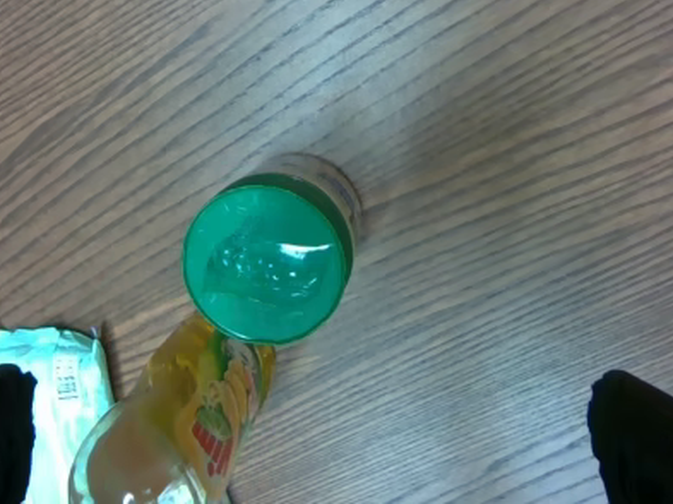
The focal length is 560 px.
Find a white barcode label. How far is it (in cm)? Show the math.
Position in the image: (65, 366)
Opposite edges: (65, 357), (65, 400)
Size in the image = 400 - 357 = 43 px
Physical size ≈ 2.4 cm
Depth = focal length × physical size / size in the image = 560 × 2.4 / 43 = 31.3 cm
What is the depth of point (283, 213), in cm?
20.8
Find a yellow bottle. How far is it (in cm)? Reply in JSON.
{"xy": [156, 453], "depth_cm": 21.1}
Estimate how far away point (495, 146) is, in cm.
27.5
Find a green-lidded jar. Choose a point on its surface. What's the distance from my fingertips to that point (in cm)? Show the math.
Where the fingertips would meet: at (324, 397), depth ≈ 9.5 cm
Green-lidded jar: at (271, 237), depth ≈ 21.1 cm
Forward = object depth - fingertip depth = 21.1 - 9.5 = 11.6 cm
Right of the fingertips ≈ -2.0 cm
Down from the fingertips ≈ -1.8 cm
Straight-line distance = √(forward² + right² + down²) = √(11.6² + (-2.0)² + (-1.8)²) = 11.9 cm
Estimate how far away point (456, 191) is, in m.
0.282
